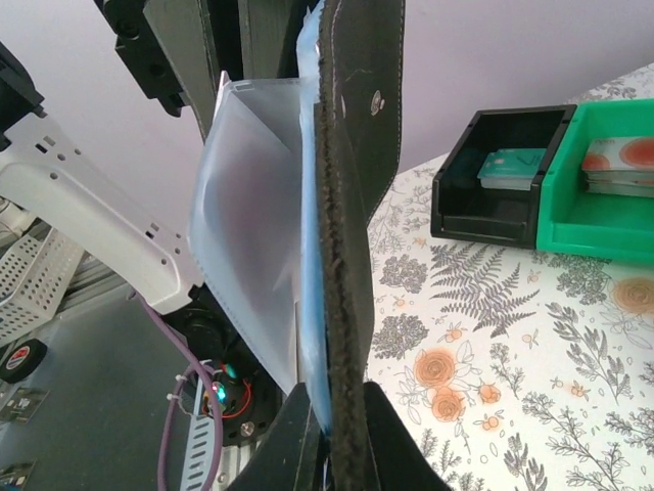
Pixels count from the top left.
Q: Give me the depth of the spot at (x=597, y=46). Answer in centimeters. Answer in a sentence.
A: The distance from the camera to the spot at (x=597, y=46) is 63.6 cm.
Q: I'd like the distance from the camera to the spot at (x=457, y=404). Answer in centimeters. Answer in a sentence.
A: Relative to the camera, the spot at (x=457, y=404) sits at a depth of 39.1 cm.
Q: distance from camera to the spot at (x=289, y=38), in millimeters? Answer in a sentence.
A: The distance from the camera to the spot at (x=289, y=38) is 132 mm.
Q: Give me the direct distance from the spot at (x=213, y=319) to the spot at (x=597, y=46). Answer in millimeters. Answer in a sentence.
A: Taking depth into account, the spot at (x=213, y=319) and the spot at (x=597, y=46) are 659 mm apart.
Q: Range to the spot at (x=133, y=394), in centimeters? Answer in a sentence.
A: The spot at (x=133, y=394) has a depth from the camera of 58.2 cm.
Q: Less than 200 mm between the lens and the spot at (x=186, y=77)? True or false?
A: True.
